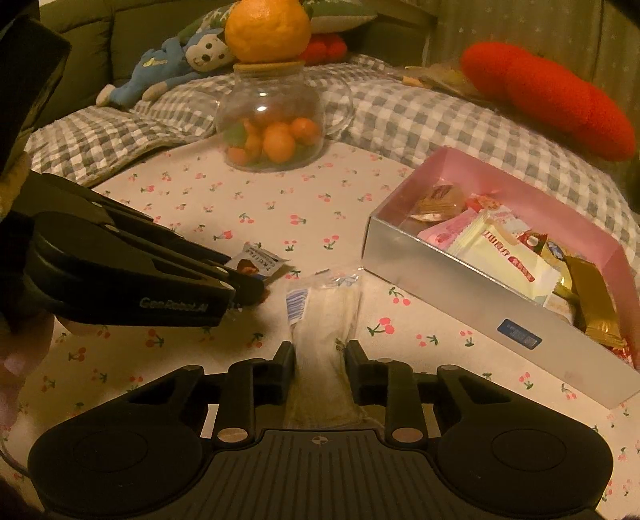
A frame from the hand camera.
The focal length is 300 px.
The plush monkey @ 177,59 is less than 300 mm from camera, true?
No
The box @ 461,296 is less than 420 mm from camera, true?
Yes
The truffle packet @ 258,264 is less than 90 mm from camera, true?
No
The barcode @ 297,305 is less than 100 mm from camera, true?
No
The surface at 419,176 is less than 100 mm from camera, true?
No
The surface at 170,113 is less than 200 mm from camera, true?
No
